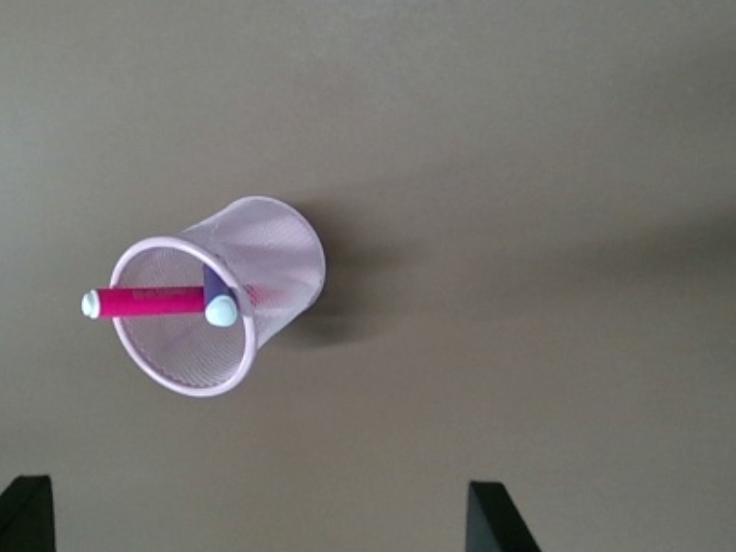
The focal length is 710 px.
Operator: what is distance of point [97, 356] to the camera
(Unit: cm) Answer in JSON.
Robot: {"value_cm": 56}
Operator: what is distance of point [733, 534] to the camera
(Unit: cm) Answer in JSON.
Robot: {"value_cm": 41}
Operator: what is distance of point [351, 115] to the camera
(Unit: cm) Answer in JSON.
Robot: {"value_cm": 40}
Operator: what is distance of point [193, 407] to the camera
(Unit: cm) Answer in JSON.
Robot: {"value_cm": 54}
Operator: what is distance of point [115, 133] to the camera
(Unit: cm) Answer in JSON.
Robot: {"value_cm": 47}
Operator: what is distance of point [517, 462] to the camera
(Unit: cm) Answer in JSON.
Robot: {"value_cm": 45}
Operator: Can you measure point [733, 534] to point [24, 351] in cm? Answer in JSON.
Robot: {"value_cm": 54}
Operator: Guess how far point [24, 351] is from the lens. (Unit: cm) Answer in JSON.
Robot: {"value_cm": 60}
